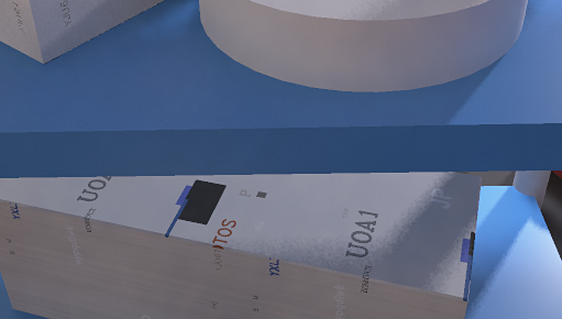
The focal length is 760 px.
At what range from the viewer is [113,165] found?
22.0 cm

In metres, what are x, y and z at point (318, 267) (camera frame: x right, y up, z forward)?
(0.014, -0.041, 0.294)

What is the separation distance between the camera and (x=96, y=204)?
322 millimetres

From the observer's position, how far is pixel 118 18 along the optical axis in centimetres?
25.6

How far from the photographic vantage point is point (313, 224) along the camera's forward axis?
312 mm

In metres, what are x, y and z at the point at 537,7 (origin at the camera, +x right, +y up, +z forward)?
(0.088, 0.052, 0.264)

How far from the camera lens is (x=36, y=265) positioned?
34.6cm

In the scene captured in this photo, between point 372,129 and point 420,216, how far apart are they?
11.2 cm

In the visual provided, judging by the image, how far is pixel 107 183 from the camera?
33.2cm

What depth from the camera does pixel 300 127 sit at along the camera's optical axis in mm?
212

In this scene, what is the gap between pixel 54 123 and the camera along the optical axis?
21.4cm

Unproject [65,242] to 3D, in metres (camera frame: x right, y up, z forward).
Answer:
(-0.094, -0.036, 0.329)

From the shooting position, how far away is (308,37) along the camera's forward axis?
0.712 feet
